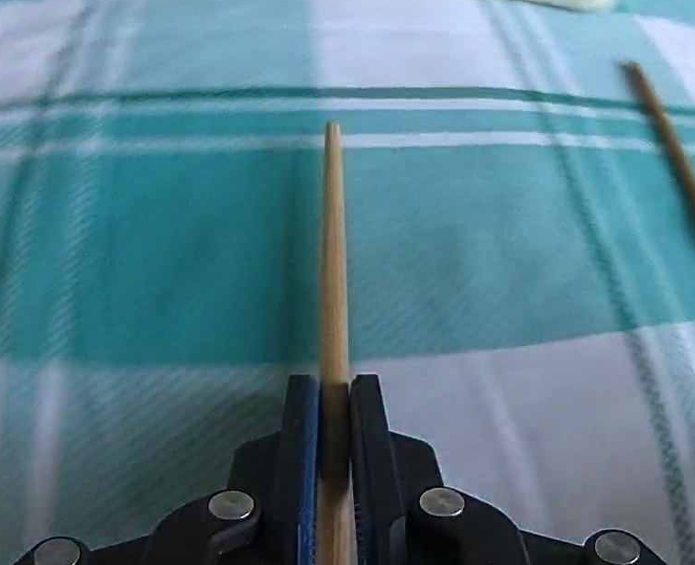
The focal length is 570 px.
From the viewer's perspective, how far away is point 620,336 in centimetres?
14.9

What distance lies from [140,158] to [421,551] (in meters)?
0.141

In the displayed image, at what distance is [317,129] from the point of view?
0.178 metres

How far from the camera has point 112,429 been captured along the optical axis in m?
0.122

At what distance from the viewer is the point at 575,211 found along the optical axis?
0.172 metres

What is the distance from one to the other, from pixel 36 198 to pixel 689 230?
21.7cm

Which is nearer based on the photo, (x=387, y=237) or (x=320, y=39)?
(x=387, y=237)

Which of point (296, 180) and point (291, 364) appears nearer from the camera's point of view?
point (291, 364)

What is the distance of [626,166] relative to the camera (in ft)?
0.612

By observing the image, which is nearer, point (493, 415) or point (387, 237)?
point (493, 415)

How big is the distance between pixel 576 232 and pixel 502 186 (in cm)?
2.8

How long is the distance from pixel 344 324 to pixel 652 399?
0.089 meters

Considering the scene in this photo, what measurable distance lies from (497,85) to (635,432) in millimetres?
133

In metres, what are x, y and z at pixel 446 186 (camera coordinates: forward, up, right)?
(0.171, 0.029, 0.030)

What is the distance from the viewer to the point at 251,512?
7.3cm

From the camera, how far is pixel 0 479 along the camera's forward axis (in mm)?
111

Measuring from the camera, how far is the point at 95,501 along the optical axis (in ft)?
0.371

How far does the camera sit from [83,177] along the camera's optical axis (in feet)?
0.520

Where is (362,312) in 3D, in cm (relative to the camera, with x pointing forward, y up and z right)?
(14.6, -0.8, 0.4)

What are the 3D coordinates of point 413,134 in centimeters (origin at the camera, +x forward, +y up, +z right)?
(18.1, 4.8, 2.2)

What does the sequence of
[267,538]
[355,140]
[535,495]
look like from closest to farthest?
1. [267,538]
2. [535,495]
3. [355,140]

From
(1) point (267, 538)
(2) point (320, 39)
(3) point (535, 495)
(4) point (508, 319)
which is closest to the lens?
(1) point (267, 538)

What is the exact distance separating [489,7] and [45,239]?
207mm
